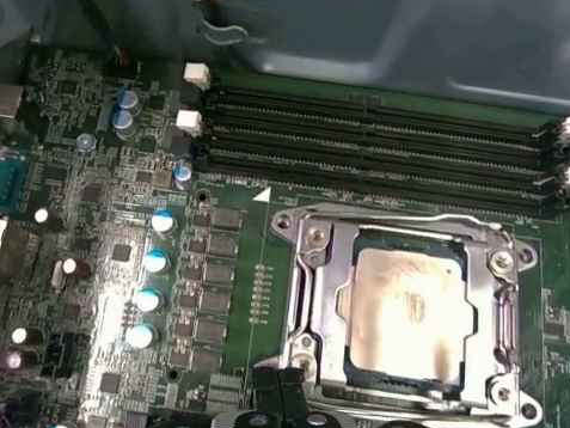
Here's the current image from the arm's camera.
[request] Distance, the surface at (527, 189) to the cpu cover at (314, 274)?
Options: 18.2 cm | 9.1 cm
[reply] 9.1 cm
[request] From the camera, how far is the cpu cover at (314, 274)?
Options: 29.9 cm | 6.0 cm | 10.2 cm | 17.5 cm
[reply] 17.5 cm
[request] Estimate, in the real 3D scene, the distance from the green motherboard at (106, 274) to the surface at (423, 315).
Options: 11.5 cm | 6.1 cm
[reply] 11.5 cm
[request] Need depth of the green motherboard at (106, 274) from the camera.
Options: 17.0 cm | 33.6 cm
[reply] 17.0 cm
[request] How far away does the surface at (138, 108) sit from the point where this was shot?
Options: 36.2 cm | 25.8 cm | 13.1 cm | 18.4 cm
[reply] 18.4 cm
[request] Which object lies further away from the lens, the surface at (116, 353) or the surface at (527, 189)?
Options: the surface at (116, 353) | the surface at (527, 189)
[reply] the surface at (527, 189)
[request] does the surface at (362, 384) exceed 8 cm in distance from the camera
Options: No | Yes
[reply] Yes
[request] Tell me the distance from the camera to the surface at (423, 315).
Options: 17.2 cm | 27.9 cm | 10.6 cm | 45.4 cm
[reply] 17.2 cm
